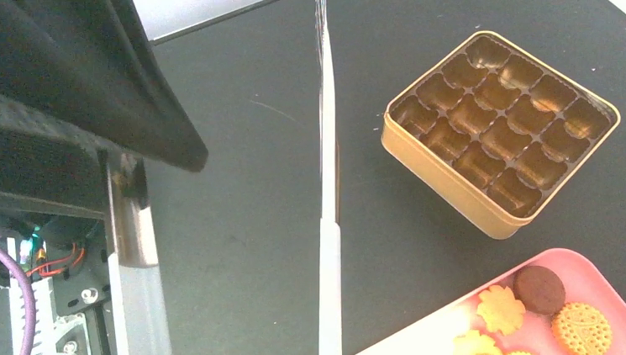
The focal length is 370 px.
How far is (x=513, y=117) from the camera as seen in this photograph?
0.38 meters

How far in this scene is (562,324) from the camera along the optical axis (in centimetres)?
31.8

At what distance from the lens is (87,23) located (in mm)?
83

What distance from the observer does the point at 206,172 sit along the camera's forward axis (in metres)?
0.44

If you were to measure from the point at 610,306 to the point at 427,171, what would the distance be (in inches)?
8.32

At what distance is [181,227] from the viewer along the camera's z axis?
0.41 m

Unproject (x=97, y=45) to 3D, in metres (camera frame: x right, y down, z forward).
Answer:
(-0.050, -0.031, 0.086)

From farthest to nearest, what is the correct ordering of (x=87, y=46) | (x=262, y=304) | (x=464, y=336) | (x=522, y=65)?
(x=522, y=65)
(x=262, y=304)
(x=464, y=336)
(x=87, y=46)

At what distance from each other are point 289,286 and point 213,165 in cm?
17.2

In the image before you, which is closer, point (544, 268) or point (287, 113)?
point (544, 268)

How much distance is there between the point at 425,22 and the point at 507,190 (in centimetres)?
28.9

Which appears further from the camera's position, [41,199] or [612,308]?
[612,308]

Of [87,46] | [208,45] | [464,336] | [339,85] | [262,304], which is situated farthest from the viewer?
[208,45]

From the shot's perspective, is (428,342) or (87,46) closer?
(87,46)

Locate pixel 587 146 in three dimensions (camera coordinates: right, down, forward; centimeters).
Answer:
(27.8, -3.1, 35.6)

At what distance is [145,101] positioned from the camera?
0.10m

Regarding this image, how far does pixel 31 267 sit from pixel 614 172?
637 millimetres

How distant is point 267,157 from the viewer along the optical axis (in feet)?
1.44

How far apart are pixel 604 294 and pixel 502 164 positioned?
6.07 inches

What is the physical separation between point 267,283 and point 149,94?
0.991ft

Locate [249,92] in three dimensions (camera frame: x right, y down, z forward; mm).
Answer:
(-84, -112, 484)

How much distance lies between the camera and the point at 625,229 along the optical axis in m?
0.36

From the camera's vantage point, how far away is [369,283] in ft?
1.19
